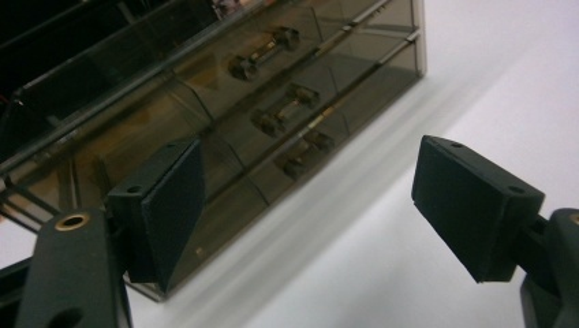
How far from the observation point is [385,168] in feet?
0.581

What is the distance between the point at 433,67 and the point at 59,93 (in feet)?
0.881

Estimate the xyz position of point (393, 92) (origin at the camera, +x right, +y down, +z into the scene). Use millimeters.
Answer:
(74, -51, 209)

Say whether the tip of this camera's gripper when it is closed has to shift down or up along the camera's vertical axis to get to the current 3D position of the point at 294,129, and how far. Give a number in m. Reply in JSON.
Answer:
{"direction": "up", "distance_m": 0.022}

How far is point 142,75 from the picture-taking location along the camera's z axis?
0.115 metres

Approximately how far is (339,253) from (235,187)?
0.064 meters

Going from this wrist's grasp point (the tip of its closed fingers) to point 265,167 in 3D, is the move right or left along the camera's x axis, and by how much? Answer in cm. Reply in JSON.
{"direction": "left", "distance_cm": 2.3}

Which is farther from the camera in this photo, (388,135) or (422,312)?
(388,135)

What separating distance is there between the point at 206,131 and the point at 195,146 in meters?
0.042

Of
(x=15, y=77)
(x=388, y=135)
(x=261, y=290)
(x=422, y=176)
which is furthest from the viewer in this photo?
(x=15, y=77)

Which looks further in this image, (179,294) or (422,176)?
(179,294)

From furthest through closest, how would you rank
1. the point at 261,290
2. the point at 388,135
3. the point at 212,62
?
the point at 388,135 > the point at 261,290 > the point at 212,62

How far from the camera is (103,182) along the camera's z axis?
0.396ft

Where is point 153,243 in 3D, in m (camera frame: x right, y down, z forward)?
(-0.033, 0.019, 0.072)

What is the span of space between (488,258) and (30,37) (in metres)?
1.087

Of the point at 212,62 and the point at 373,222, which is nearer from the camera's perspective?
the point at 212,62

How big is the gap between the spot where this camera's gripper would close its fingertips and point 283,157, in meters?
0.063

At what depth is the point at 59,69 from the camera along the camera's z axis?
0.636ft

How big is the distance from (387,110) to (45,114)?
231mm

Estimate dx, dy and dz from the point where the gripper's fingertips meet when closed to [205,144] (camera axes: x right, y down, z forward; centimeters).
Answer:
(-5.0, -1.1, 2.9)

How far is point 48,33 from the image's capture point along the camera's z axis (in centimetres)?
79.9

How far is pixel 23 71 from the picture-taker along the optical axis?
134.4cm

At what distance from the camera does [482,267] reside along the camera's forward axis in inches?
3.01

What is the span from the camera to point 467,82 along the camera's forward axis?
8.05 inches

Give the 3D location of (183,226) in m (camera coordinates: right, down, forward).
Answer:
(-0.032, 0.018, 0.088)

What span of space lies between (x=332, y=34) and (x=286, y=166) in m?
0.077

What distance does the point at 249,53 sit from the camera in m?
0.135
